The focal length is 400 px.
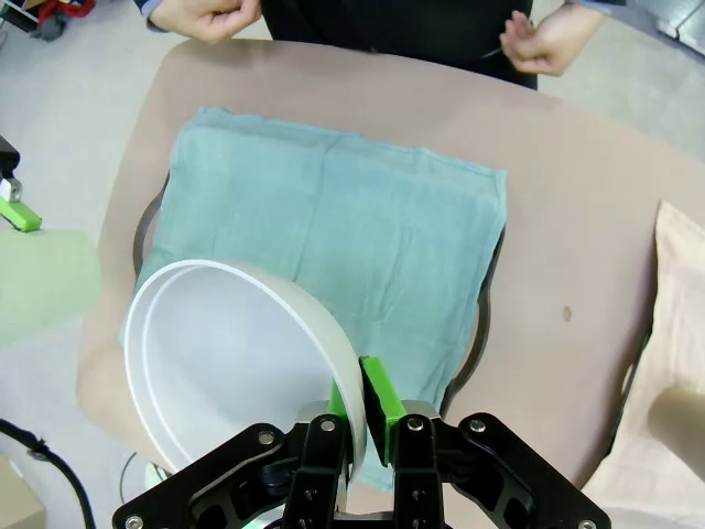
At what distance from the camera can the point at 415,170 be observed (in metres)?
0.410

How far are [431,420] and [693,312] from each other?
445 mm

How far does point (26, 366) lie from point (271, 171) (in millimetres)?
1852

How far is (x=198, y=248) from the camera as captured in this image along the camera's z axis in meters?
0.455

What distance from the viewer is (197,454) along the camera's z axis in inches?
6.79

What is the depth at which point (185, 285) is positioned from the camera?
0.165 meters

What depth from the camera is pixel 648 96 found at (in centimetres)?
114.7

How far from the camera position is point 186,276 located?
0.533 ft

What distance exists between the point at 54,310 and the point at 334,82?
1.288 feet

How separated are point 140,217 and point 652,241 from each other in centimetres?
64.6

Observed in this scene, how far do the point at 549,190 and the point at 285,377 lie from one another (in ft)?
1.181

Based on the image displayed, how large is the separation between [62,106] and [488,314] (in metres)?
2.111

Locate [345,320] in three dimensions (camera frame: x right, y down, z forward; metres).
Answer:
(-0.013, 0.049, 0.421)

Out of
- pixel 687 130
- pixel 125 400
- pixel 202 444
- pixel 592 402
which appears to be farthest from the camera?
pixel 687 130

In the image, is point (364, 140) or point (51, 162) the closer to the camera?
point (364, 140)

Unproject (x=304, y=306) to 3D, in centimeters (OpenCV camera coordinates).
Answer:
(-1.8, 1.1, 13.2)

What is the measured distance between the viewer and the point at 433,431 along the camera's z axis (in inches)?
4.09

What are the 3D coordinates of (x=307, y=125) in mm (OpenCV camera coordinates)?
(-59, -177, 452)

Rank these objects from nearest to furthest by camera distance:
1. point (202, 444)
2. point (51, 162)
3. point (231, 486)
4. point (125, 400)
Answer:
point (231, 486)
point (202, 444)
point (125, 400)
point (51, 162)

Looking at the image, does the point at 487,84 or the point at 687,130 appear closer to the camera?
the point at 487,84

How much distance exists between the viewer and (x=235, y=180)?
17.92 inches

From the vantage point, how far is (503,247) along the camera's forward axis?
408 millimetres

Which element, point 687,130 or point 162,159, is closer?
point 162,159
